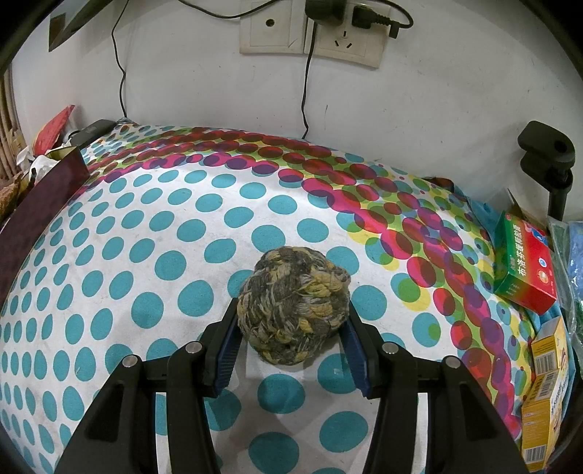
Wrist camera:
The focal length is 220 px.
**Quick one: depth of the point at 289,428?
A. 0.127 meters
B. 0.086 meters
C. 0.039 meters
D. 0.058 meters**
B.

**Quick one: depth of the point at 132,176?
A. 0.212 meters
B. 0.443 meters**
A.

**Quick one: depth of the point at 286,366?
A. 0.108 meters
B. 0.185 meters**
A.

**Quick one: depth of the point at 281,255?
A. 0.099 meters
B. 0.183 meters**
A.

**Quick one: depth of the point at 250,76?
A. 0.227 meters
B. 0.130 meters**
A.

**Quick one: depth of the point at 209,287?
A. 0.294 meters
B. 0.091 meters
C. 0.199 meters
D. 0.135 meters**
D.

